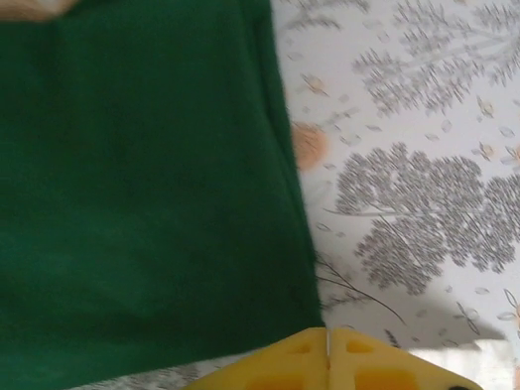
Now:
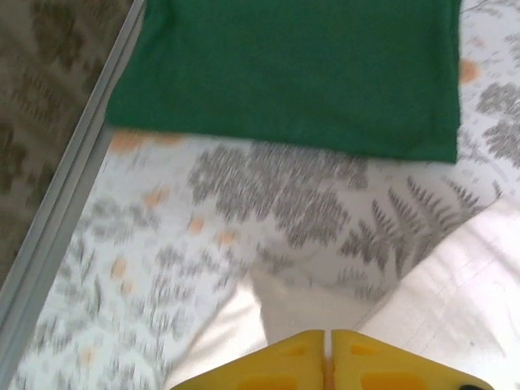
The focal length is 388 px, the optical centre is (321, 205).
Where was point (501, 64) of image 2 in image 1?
[357, 115]
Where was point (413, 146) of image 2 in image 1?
[253, 330]
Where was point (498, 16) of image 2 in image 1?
[336, 26]
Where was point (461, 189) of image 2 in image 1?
hidden
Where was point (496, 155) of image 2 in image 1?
[382, 283]
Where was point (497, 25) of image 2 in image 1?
[338, 44]
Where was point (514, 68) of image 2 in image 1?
[377, 119]
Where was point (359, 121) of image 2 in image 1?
[157, 316]
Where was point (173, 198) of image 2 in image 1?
out of view
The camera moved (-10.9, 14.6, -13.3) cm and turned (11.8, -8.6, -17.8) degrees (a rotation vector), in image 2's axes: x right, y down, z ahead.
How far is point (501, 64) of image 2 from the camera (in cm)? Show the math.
Match in image 1: (357, 115)
Lens distortion: small
With the camera's turn undone = (357, 115) rotated by (-11.8, 8.6, 17.8) degrees = (429, 218)
Shift in y = 218 - 64 = 154 px
Pixels from centre = 218 - 205 = 13 px
Depth = (focal length * move down - pixels from centre * move ahead) / shift = (388 * 14.6 - 13 * (-13.3)) / 154 = (5664.8 - (-172.9)) / 154 = 5837.7 / 154 = 37.9 cm
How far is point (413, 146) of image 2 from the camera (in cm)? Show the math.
Match in image 1: (253, 330)
Lens distortion: small
With the camera's turn undone = (253, 330) rotated by (-11.8, 8.6, 17.8) degrees = (258, 400)
Shift in y = 400 - 146 = 254 px
Pixels from centre = 400 - 205 = 195 px
Depth = (focal length * move down - pixels from centre * move ahead) / shift = (388 * 14.6 - 195 * (-13.3)) / 254 = (5664.8 - (-2593.5)) / 254 = 8258.3 / 254 = 32.5 cm
